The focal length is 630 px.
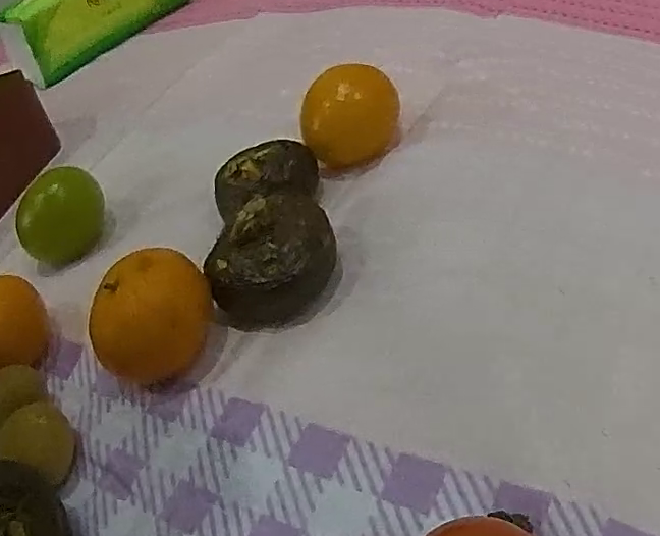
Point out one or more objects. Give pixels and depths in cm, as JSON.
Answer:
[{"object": "green fruit", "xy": [59, 214], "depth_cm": 22.4}]

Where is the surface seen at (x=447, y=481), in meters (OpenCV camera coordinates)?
(0.026, 0.048, 0.135)

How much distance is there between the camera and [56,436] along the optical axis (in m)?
0.159

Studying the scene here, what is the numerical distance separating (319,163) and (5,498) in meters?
0.158

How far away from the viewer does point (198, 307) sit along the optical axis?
171mm

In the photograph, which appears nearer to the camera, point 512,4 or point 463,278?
point 463,278

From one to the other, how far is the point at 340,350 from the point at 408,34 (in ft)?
0.677

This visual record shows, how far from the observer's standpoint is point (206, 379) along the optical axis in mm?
176

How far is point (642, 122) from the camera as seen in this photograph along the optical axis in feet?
0.718

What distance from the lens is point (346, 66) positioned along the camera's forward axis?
22.6 centimetres

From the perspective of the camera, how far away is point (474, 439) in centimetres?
14.1

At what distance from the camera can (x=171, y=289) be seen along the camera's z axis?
166 millimetres

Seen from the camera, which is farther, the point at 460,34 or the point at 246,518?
the point at 460,34

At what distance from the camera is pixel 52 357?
8.01 inches

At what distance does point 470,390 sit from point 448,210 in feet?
0.233

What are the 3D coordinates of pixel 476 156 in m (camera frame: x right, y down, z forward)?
(0.051, -0.041, 0.221)

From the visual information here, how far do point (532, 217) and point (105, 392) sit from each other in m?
0.143
